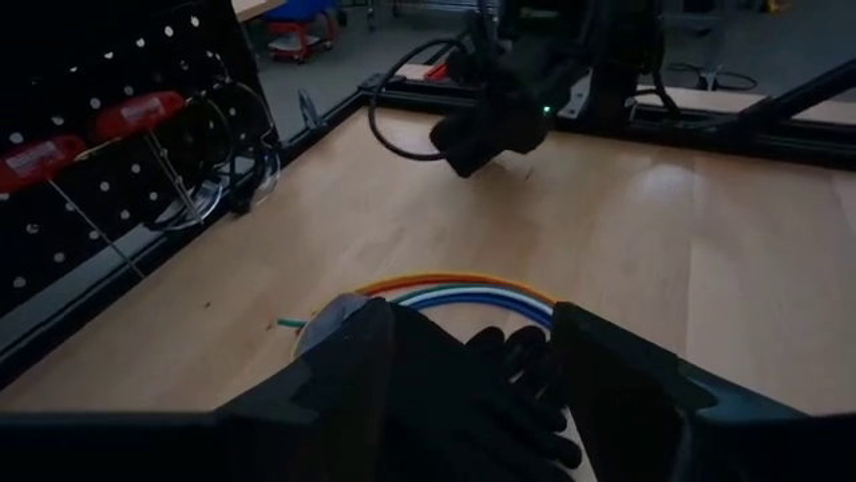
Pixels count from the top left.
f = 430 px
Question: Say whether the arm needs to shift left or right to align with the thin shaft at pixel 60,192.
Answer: Looks like left.

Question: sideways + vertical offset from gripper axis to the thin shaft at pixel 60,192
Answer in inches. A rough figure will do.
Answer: Go 13 in to the left and 1 in down.

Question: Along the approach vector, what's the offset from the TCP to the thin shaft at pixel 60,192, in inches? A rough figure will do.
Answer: Approximately 10 in.

